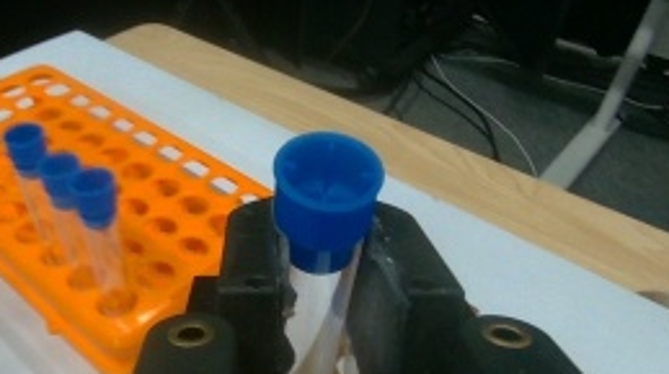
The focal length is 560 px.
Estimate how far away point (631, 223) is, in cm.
39.5
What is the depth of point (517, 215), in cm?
39.9
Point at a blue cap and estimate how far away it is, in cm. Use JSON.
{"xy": [326, 166], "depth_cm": 7.2}
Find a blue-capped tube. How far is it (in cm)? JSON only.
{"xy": [94, 181], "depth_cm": 20.2}
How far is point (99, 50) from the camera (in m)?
0.532
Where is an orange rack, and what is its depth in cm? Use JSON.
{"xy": [182, 189], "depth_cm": 30.8}
